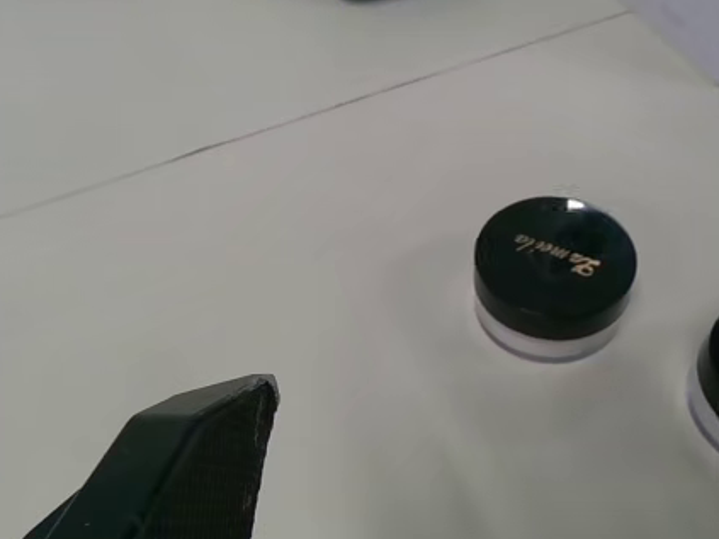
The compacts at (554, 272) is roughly 5.2 cm across.
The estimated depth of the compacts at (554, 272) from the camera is 21.7 cm.
